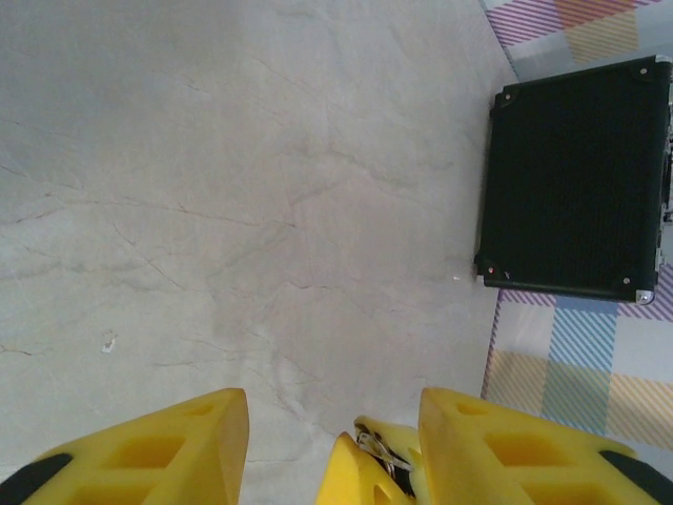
75 centimetres — is the spot at pixel (345, 286) closer than that to the camera? Yes
Distance, the spot at pixel (70, 427) to the spot at pixel (138, 149)? 16.0 centimetres
How far does the camera sit from the worktop at (262, 188)? 31.2 centimetres
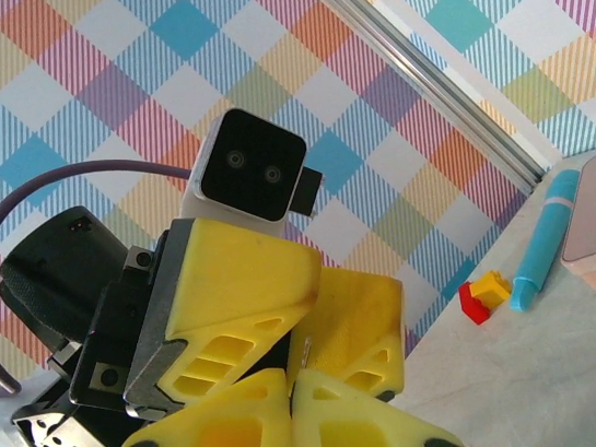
79 centimetres — is the turquoise pen at (546, 242) closer than that to the camera? Yes
Distance, the spot at pixel (160, 271) to the spot at pixel (302, 391)? 7.0 centimetres
How far does the camera sit from the key at (306, 351)? 13.5 centimetres
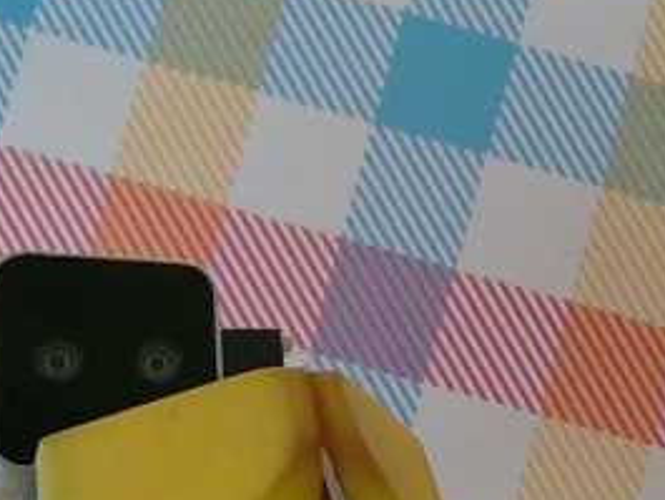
33 centimetres — is the spot at pixel (317, 162) closer than that to the camera? No
Distance, the spot at pixel (76, 242) to the spot at pixel (234, 358)? 58.1 centimetres
How far does the camera sit from the spot at pixel (593, 282)? 71.2 centimetres
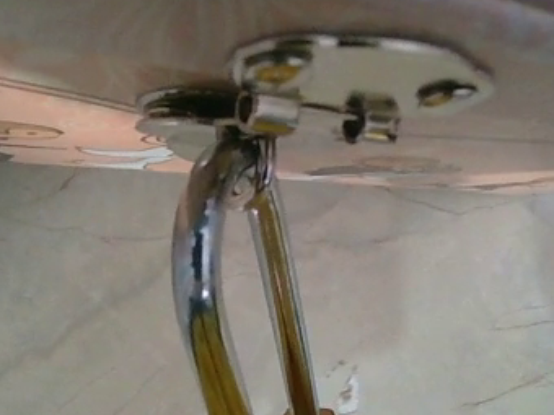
20 centimetres — is the spot at pixel (357, 290) closer than that to the camera? Yes
Distance, the spot at pixel (357, 290) to the spot at pixel (72, 187)? 7.0 centimetres
How far does the camera sit from the spot at pixel (150, 231)? 14.3 centimetres
